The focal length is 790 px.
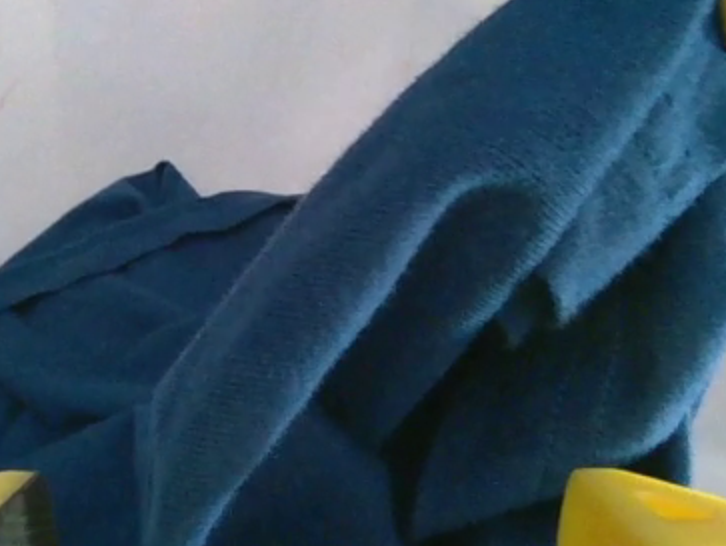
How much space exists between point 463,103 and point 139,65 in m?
0.443

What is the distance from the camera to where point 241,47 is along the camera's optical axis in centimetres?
52.1

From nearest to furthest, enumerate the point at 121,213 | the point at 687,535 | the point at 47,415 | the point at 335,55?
1. the point at 687,535
2. the point at 47,415
3. the point at 121,213
4. the point at 335,55

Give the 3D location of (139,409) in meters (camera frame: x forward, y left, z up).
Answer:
(0.309, 0.089, -0.054)

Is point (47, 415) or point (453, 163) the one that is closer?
point (453, 163)

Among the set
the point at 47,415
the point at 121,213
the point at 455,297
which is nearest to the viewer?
the point at 455,297

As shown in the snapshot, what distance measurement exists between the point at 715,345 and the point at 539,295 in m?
0.027

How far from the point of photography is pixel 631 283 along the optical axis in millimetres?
114

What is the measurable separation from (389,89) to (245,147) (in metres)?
0.117

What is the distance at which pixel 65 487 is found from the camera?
0.291 m

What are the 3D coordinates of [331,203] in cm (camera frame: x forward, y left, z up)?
(9.2, 0.4, 0.8)

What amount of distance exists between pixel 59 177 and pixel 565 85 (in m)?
0.390

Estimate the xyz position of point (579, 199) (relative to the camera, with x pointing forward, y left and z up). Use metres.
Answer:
(0.093, -0.025, 0.009)

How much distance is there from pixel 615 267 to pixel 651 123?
19 mm

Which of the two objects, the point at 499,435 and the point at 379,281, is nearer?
the point at 379,281

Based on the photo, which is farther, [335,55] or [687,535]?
[335,55]

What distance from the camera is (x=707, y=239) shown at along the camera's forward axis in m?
0.110

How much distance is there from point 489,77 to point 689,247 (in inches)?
1.55

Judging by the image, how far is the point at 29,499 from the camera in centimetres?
8.6

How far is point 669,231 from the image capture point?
4.39 inches

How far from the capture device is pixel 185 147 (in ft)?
1.511

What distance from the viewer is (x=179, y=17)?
20.69 inches

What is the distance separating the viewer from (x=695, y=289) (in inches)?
4.35
